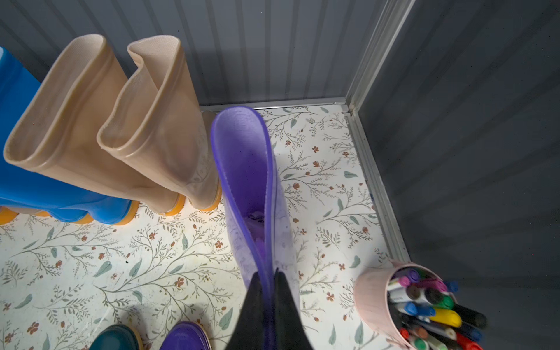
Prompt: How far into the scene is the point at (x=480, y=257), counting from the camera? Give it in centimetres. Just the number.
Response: 28.0

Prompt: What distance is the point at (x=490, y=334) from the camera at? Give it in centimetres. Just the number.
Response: 27.4

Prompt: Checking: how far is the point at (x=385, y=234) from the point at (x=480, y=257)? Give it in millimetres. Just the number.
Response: 149

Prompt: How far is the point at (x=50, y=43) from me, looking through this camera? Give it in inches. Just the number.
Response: 16.0

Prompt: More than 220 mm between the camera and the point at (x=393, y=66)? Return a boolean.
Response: true

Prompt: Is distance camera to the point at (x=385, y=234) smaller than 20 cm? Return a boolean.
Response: false

